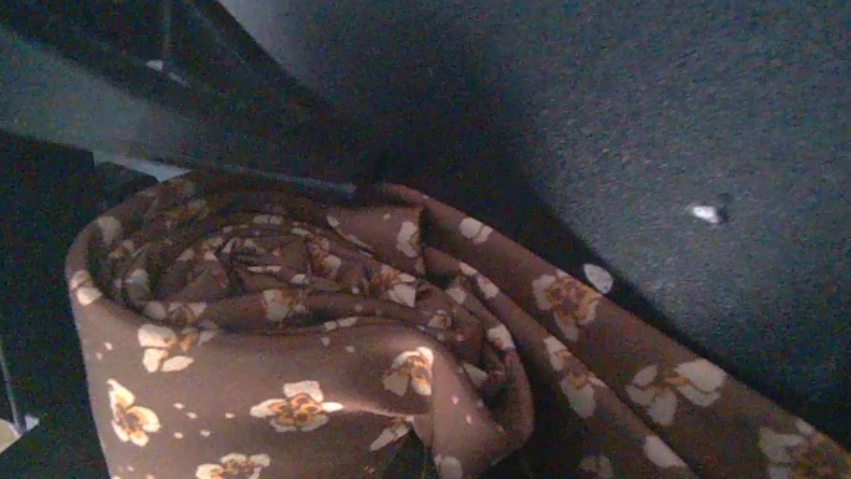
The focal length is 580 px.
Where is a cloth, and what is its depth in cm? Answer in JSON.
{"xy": [273, 330], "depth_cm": 7.9}
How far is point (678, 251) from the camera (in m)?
0.067
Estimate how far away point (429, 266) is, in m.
0.091
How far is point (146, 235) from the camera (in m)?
0.089
